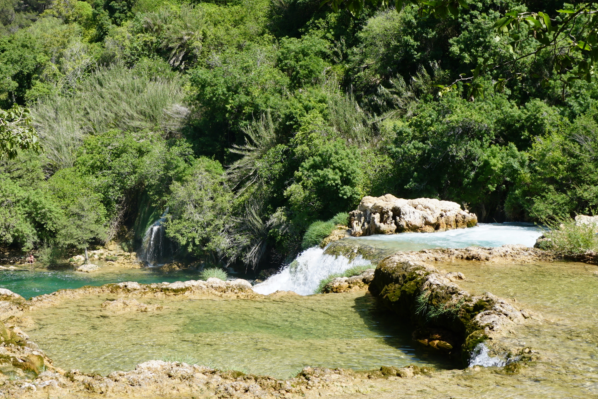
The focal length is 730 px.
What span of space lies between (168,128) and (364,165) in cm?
1062

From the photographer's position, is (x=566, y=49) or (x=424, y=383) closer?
(x=566, y=49)

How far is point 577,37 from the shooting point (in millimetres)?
4318

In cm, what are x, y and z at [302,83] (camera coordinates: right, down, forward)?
(8, -451, 2838)

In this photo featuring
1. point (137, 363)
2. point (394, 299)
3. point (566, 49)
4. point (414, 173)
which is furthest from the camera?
point (414, 173)

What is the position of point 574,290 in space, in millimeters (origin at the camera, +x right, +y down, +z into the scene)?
(3984, 1295, 11847)

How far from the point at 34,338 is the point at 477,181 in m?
14.0

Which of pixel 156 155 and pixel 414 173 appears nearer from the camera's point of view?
pixel 414 173

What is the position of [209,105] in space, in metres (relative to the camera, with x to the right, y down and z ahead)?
(-3.28, -3.46, 26.50)

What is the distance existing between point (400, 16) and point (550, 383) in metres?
22.1

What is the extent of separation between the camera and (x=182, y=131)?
29.1m

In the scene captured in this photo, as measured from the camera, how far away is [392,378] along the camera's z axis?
854cm

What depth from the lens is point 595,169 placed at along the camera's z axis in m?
19.8

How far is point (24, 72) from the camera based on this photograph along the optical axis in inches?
1719

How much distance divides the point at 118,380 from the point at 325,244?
1104 cm

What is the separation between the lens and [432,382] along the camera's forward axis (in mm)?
8241

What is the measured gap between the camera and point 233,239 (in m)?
23.4

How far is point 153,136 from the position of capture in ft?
98.5

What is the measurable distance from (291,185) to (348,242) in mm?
4926

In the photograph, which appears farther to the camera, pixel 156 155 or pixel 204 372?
pixel 156 155

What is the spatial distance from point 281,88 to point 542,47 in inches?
873

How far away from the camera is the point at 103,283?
20564 millimetres

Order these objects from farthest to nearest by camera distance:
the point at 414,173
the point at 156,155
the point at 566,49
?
the point at 156,155 → the point at 414,173 → the point at 566,49
